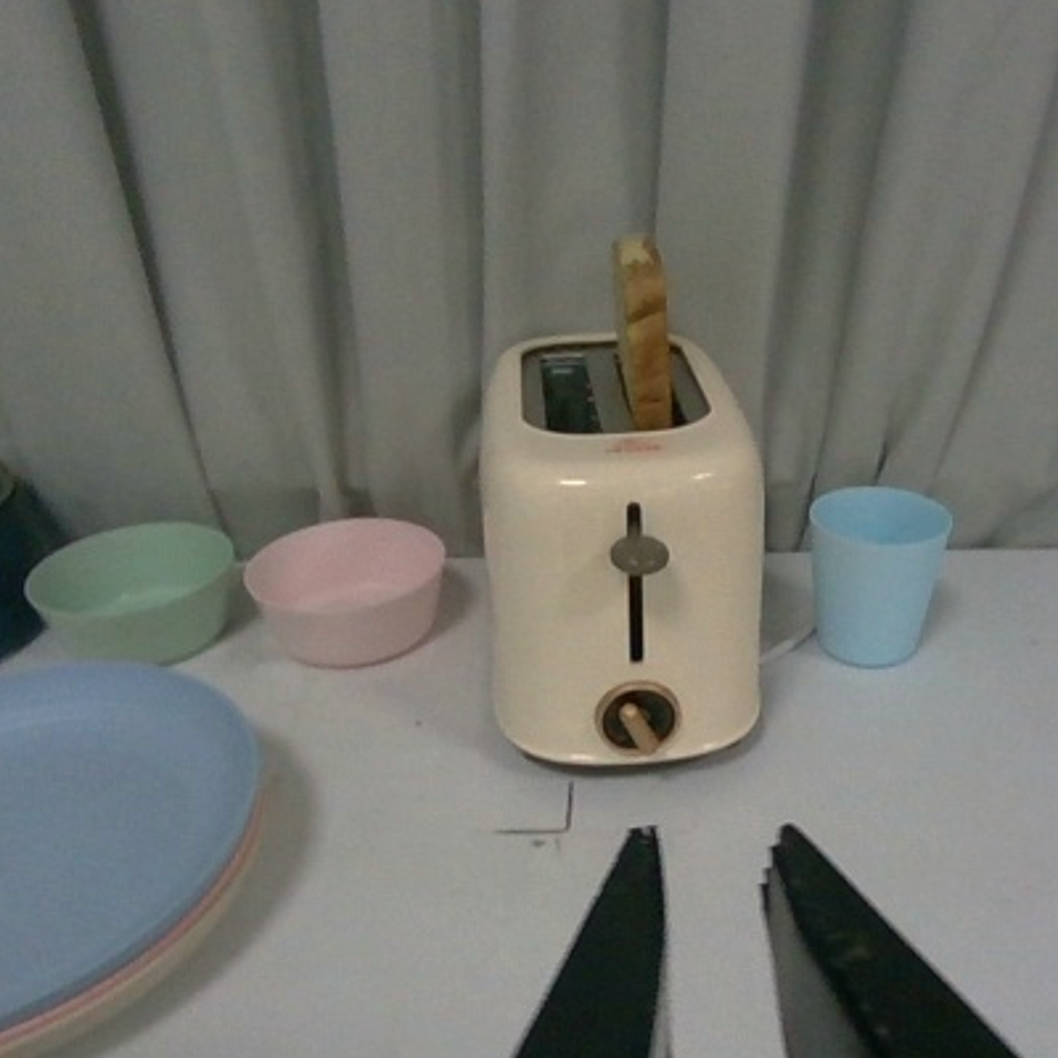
Along the viewing direction, how far away is the cream toaster at pixel <620, 532> in mm? Answer: about 444 millimetres
the cream toaster at pixel <620, 532>, width
(in mm) Answer: about 124 millimetres
